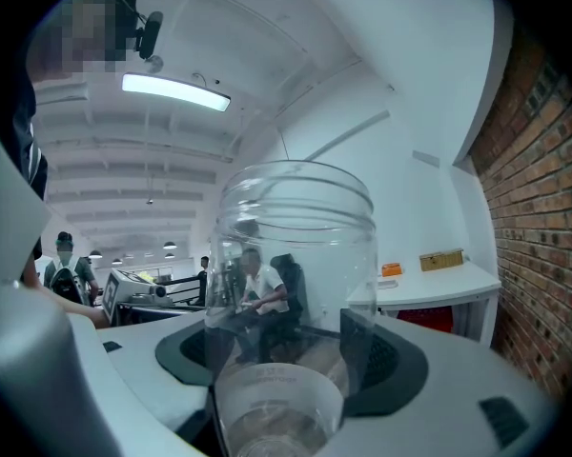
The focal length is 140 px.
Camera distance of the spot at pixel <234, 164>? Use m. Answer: Maybe 2.82 m.
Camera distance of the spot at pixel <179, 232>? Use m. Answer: Maybe 5.56 m.
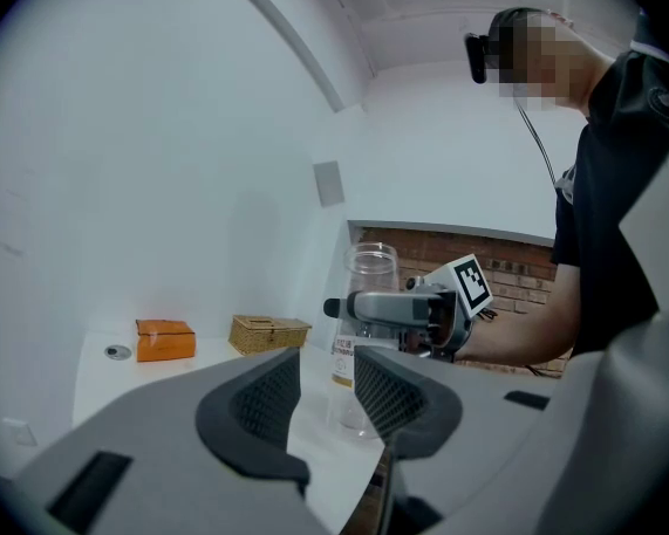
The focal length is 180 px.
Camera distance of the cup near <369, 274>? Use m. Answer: Maybe 0.17 m.
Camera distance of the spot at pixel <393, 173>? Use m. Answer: Maybe 0.84 m.
